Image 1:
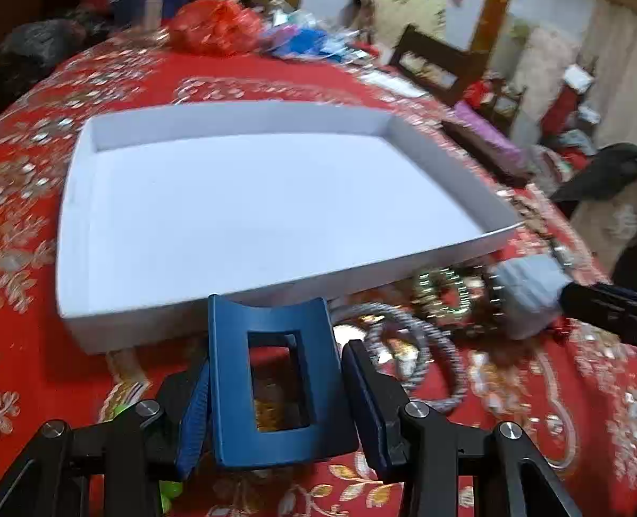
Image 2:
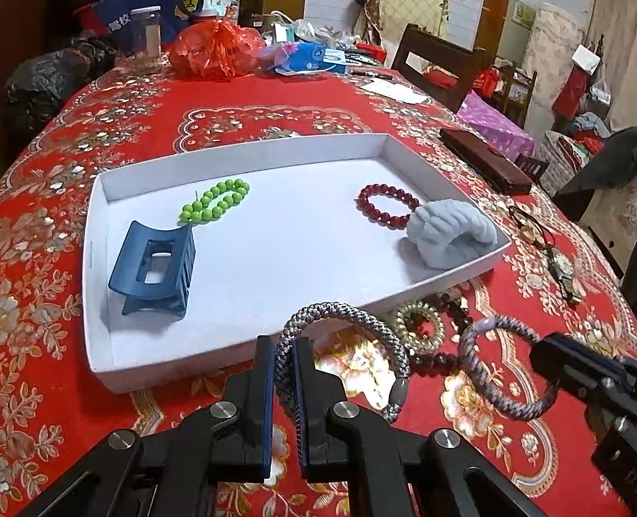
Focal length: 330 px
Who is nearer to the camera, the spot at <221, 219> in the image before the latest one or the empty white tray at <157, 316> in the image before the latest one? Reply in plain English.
It looks like the empty white tray at <157, 316> in the image before the latest one is nearer.
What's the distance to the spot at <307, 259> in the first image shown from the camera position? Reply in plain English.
Somewhere near 19.8 centimetres.
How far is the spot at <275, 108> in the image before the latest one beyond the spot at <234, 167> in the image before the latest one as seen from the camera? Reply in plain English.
The spot at <275, 108> in the image before the latest one sits 4.7 centimetres further back.
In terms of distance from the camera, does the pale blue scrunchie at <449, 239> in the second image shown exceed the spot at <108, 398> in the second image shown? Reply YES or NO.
YES
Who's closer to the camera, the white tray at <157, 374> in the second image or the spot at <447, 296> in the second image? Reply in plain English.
I'd say the white tray at <157, 374> in the second image.
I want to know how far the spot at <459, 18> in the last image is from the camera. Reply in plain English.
It's roughly 233.2 centimetres from the lens.
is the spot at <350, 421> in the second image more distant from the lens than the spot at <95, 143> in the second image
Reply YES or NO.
NO
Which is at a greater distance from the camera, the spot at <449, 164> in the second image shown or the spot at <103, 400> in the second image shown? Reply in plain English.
It's the spot at <449, 164> in the second image shown.
